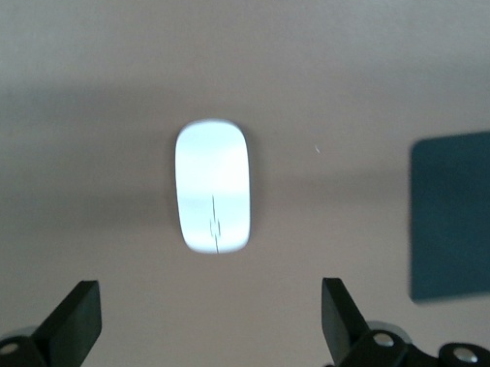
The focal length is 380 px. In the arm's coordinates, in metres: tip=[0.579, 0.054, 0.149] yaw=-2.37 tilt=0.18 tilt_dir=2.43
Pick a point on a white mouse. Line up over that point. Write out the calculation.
White mouse: at (212, 184)
Where the gripper would land: (220, 170)
Gap right in the picture ≈ -0.006 m
Gap up in the picture ≈ -0.012 m
Picture right, in the arm's axes = (cos(yaw), sin(yaw)) = (cos(-2.37), sin(-2.37)) = (-0.717, -0.697)
Picture up, in the arm's axes = (-sin(yaw), cos(yaw)) = (0.697, -0.717)
Move = gap right · picture right + gap up · picture up = -0.006 · (-0.717, -0.697) + (-0.012) · (0.697, -0.717) = (-0.004, 0.013) m
New position = tip + move = (0.579, 0.054) + (-0.004, 0.013) = (0.575, 0.067) m
Length of the move = √((-0.004)² + 0.013²) = 0.014 m
Lined up already (within 0.02 m)? 0.014 < 0.02, so yes
